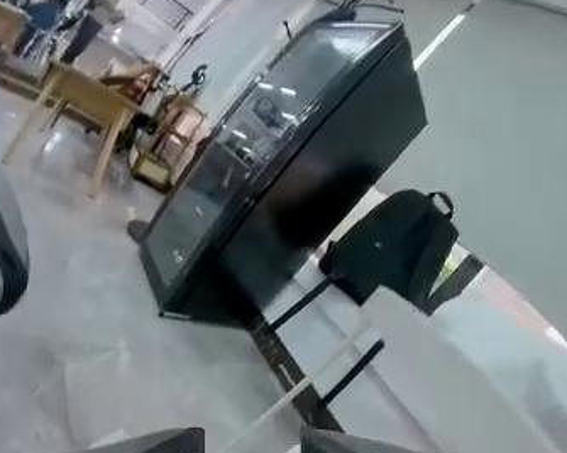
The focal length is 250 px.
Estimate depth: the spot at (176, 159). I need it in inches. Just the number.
81.0
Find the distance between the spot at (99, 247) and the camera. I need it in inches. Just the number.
29.7
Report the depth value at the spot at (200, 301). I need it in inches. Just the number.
29.5
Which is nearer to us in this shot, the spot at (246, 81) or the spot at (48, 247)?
spot at (48, 247)
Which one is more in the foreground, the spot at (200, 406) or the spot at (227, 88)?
spot at (200, 406)
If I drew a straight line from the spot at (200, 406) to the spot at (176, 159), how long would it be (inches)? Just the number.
78.1
